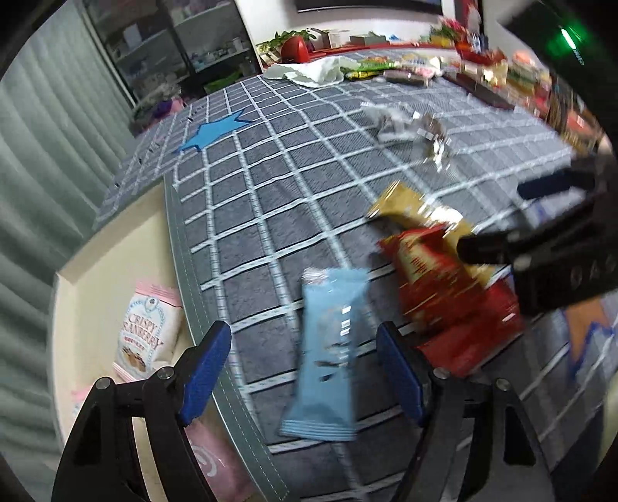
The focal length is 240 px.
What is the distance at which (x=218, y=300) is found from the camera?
15.3cm

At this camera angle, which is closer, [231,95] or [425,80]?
[425,80]

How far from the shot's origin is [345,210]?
16.6 centimetres

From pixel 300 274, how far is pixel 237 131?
0.782ft

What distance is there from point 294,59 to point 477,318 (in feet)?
5.338

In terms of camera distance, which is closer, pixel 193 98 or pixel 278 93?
pixel 278 93

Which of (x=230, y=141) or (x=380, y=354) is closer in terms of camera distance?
(x=380, y=354)

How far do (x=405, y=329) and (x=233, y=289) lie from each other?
11.1cm

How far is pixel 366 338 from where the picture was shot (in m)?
0.121

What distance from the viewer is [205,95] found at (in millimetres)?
1330

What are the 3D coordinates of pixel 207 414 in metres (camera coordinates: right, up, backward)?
(-0.058, -0.091, -0.114)

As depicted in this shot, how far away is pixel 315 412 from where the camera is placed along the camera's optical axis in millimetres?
102

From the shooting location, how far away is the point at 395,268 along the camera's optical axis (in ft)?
0.452

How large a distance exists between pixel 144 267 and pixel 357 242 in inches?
7.29

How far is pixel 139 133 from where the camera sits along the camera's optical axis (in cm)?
106.0

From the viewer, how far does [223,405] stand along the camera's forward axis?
10.3 cm

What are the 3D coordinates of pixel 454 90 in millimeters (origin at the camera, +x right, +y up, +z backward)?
(253, 291, -256)

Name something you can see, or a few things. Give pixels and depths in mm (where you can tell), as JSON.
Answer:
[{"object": "cream tray", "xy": [96, 278]}, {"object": "light blue snack bar", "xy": [330, 347], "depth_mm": 115}, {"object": "gold packet", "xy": [421, 212], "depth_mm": 135}]
